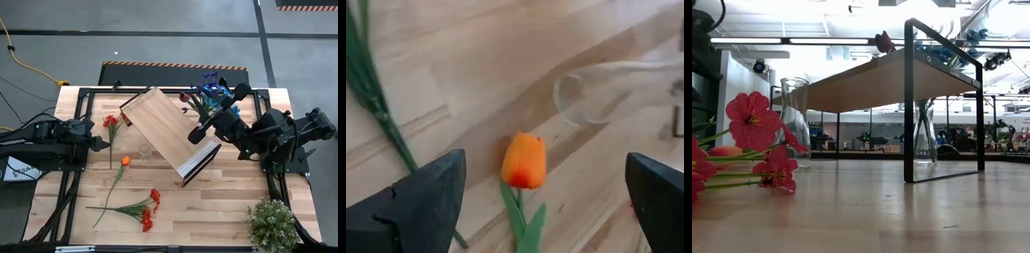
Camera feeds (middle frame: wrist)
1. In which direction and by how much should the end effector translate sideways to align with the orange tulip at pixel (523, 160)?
left 1.1 centimetres
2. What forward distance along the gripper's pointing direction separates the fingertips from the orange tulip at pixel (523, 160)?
roughly 11.1 centimetres
